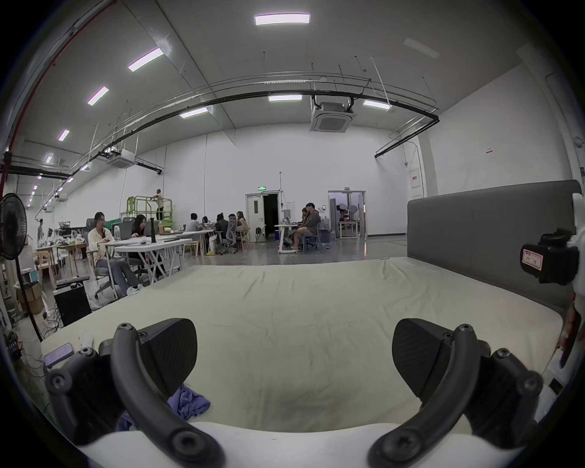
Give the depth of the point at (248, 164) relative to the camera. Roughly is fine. 23 ft.
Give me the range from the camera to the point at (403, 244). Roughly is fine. 16 ft.
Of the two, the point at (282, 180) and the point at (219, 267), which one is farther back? The point at (282, 180).
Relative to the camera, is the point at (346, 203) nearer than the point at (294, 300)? Nope.
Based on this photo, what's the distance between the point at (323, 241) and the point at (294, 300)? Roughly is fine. 18 ft.
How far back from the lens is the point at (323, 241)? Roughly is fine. 20 ft.
